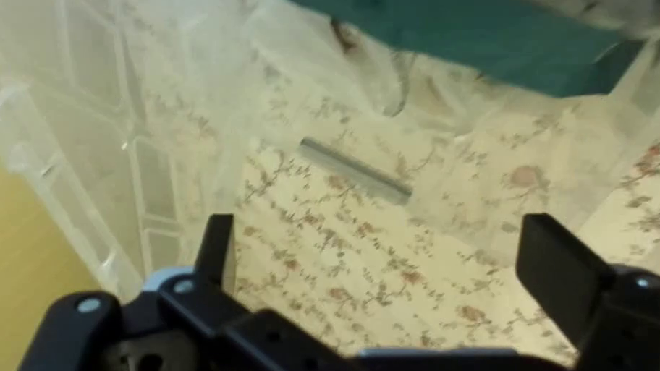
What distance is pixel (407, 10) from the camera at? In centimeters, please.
28.4 cm
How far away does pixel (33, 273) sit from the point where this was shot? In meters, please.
1.316 m
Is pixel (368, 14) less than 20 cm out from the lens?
no
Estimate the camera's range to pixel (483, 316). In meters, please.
1.035 m
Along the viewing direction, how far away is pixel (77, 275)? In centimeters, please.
147.6 cm
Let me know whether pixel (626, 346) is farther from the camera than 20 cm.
no
